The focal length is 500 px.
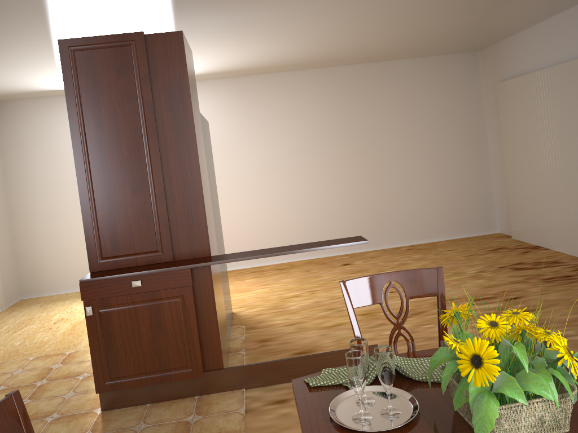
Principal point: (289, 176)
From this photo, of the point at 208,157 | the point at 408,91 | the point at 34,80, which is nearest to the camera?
the point at 208,157

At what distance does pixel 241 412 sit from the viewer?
107 inches

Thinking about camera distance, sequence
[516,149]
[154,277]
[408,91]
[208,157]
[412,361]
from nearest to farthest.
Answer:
1. [412,361]
2. [154,277]
3. [208,157]
4. [516,149]
5. [408,91]

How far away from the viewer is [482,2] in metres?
4.20

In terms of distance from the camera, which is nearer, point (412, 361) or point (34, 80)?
point (412, 361)

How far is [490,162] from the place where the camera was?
672 centimetres

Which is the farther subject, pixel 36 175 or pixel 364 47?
pixel 36 175

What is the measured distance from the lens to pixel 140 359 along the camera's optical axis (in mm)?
2877

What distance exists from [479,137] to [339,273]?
9.18 ft

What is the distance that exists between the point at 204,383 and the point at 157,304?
1.83 feet

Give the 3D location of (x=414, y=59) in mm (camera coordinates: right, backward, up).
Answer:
(1658, -6585, 1548)

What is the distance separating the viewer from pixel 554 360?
1.00m

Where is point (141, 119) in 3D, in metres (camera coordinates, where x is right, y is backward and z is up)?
(-0.89, -3.01, 0.35)

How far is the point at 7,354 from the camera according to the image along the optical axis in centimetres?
416

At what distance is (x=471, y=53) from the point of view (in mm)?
6653

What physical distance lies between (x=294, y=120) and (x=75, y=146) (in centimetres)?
379

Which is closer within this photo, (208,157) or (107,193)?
(107,193)

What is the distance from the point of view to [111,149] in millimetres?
2990

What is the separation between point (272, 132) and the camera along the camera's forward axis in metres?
6.44

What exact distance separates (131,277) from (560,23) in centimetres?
469

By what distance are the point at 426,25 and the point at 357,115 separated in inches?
74.9

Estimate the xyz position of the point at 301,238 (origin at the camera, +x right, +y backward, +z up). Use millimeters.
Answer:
(166, -6517, -813)

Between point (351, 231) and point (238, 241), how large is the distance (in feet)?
4.90
